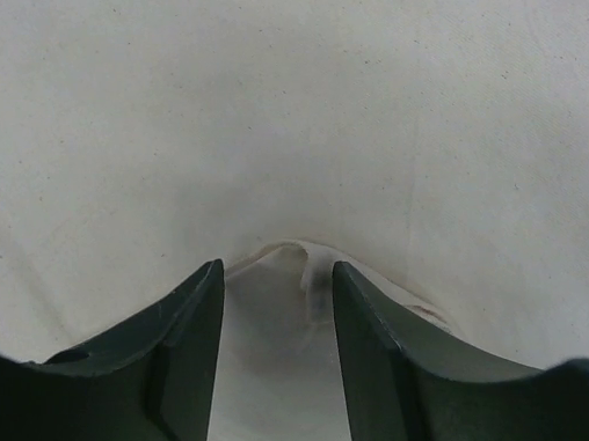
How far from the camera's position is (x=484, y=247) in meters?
0.150

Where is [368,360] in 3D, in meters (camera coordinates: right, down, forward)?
(0.015, 0.029, 0.095)

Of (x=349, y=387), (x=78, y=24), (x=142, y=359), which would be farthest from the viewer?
(x=78, y=24)

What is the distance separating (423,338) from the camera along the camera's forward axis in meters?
0.085

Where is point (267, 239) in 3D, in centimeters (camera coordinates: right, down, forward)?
(-0.9, 0.6, 15.4)

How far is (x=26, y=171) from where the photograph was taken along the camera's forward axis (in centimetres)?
15.5

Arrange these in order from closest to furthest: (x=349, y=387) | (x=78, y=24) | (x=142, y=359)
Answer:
(x=142, y=359)
(x=349, y=387)
(x=78, y=24)

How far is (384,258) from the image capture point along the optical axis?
15.2cm

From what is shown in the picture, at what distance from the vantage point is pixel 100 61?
0.147 m

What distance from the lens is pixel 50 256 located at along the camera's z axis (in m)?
0.160

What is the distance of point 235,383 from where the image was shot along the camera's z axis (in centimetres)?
16.5

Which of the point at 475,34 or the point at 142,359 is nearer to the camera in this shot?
the point at 142,359

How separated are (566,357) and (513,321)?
0.022m

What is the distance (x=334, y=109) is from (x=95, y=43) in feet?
0.265

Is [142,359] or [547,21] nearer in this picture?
[142,359]

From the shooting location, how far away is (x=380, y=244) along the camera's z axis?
0.498ft

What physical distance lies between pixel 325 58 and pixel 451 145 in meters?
0.048

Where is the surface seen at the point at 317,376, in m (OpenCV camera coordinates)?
(0.008, 0.056, 0.162)

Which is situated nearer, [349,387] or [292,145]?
[349,387]

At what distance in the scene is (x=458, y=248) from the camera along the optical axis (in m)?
0.150

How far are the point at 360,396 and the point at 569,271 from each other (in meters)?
0.091

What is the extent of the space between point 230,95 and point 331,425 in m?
0.121

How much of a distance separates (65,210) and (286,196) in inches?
3.07
